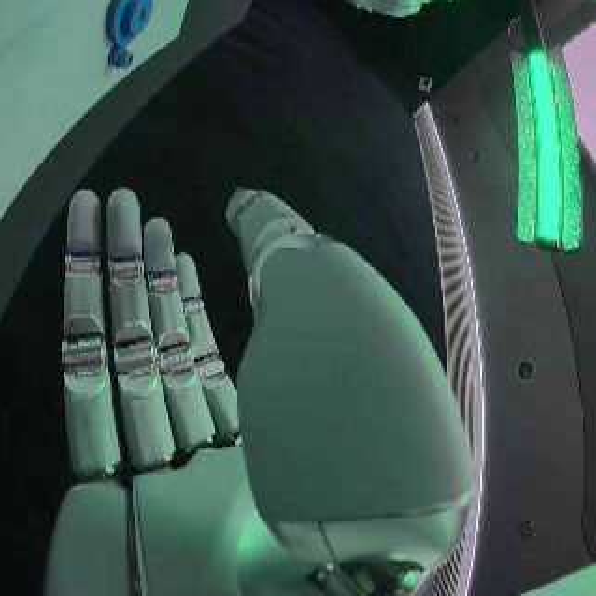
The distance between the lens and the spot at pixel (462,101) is 2.0 m.
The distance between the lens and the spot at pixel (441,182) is 1.9 m.
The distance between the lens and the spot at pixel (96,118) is 0.2 m.
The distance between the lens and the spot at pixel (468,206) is 1.6 m.
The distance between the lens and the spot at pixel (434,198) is 1.9 m.
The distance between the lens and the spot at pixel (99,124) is 0.2 m.
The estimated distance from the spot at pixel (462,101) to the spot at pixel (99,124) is 2.9 m.
